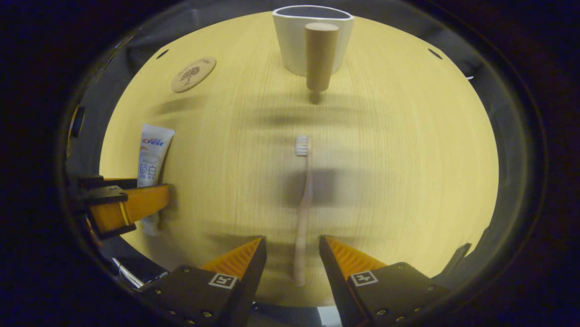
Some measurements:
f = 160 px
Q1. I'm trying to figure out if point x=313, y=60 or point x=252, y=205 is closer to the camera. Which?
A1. point x=313, y=60

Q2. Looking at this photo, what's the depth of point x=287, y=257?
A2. 5.5 inches

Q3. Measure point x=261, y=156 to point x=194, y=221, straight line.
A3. 5.0 inches

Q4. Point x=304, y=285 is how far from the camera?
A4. 5.2 inches

